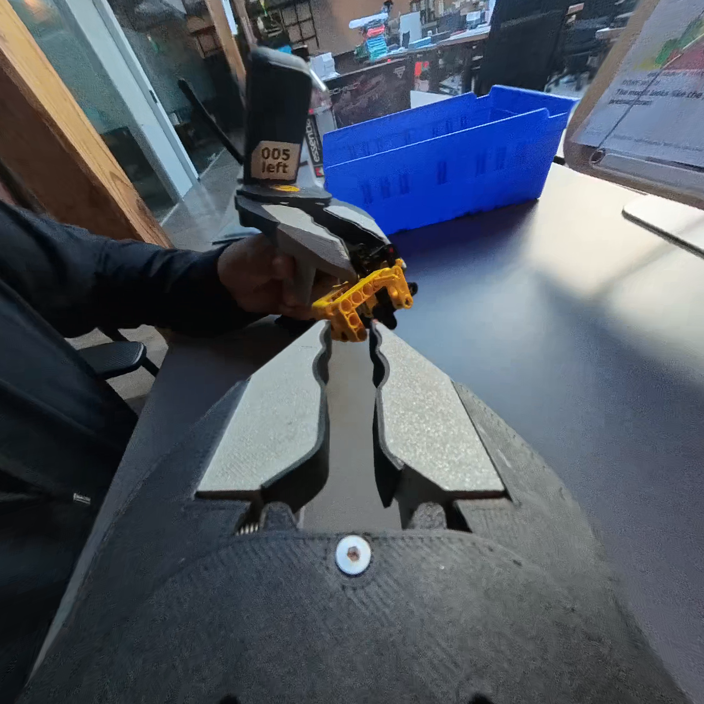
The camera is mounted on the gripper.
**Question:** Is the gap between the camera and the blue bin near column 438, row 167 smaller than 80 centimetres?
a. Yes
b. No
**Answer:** a.

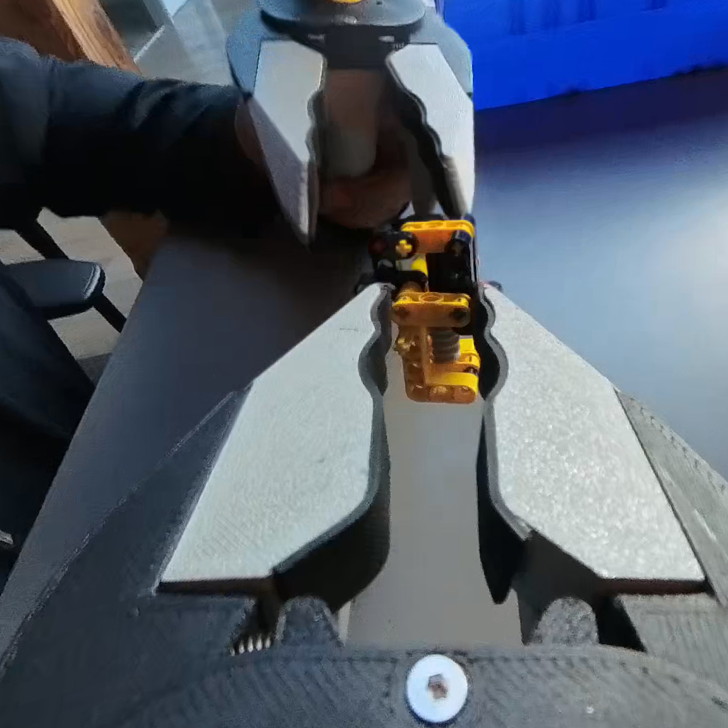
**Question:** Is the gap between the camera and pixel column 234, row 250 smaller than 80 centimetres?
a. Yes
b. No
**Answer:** a.

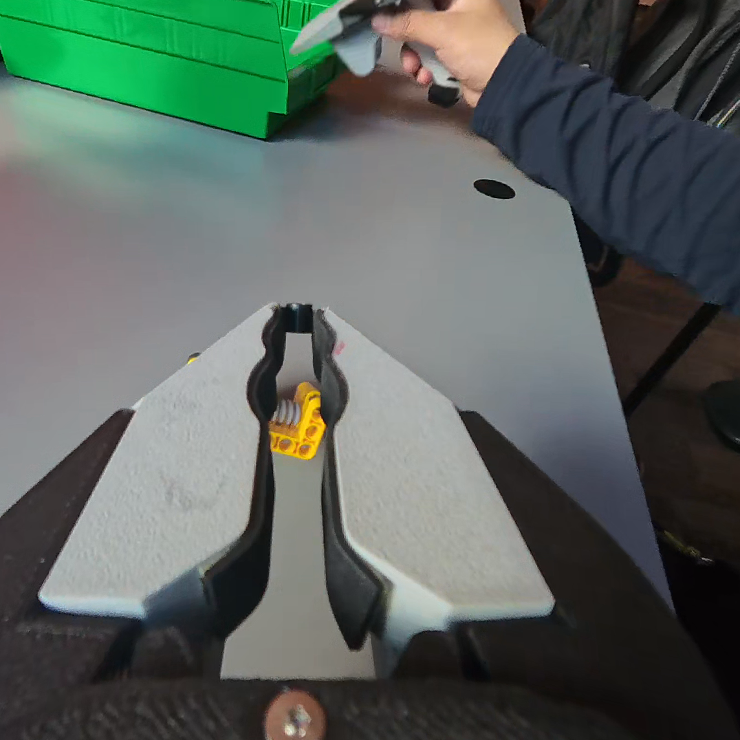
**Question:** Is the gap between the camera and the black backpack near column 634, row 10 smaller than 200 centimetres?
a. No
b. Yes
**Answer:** b.

